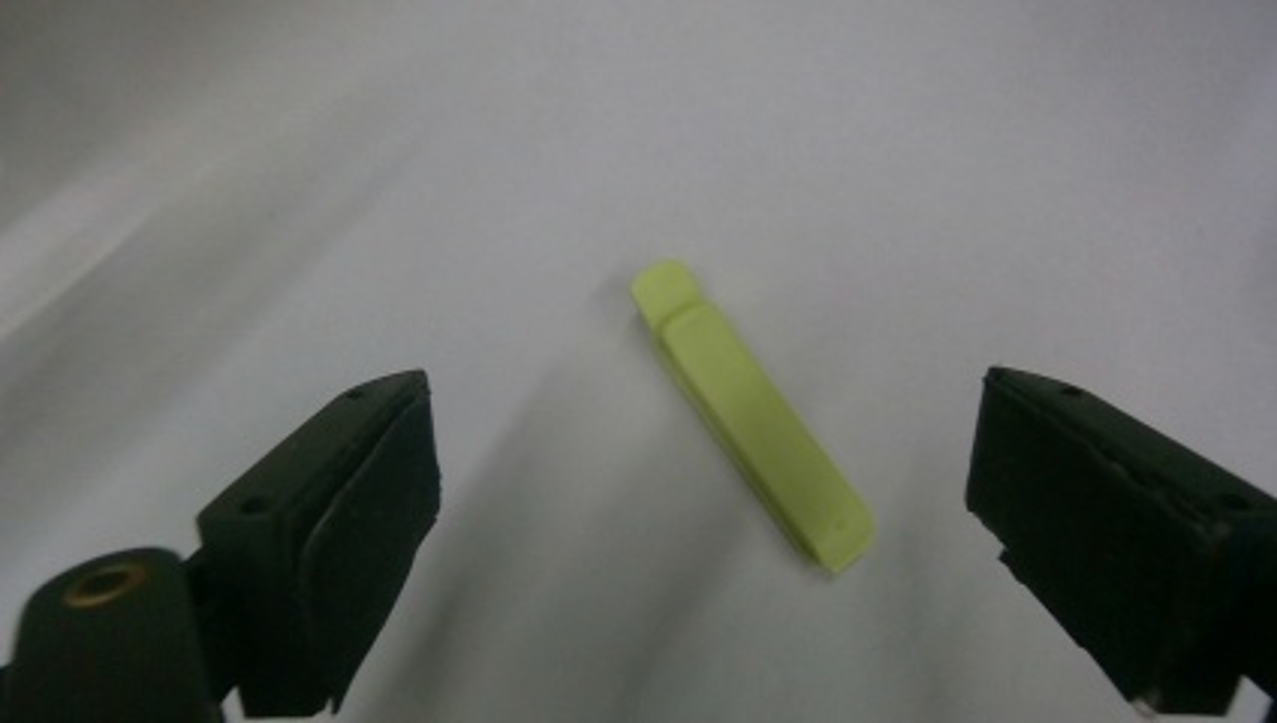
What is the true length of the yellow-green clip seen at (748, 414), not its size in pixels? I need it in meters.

0.069

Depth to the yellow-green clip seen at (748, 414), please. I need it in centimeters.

12.5

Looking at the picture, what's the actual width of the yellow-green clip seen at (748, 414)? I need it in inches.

0.6

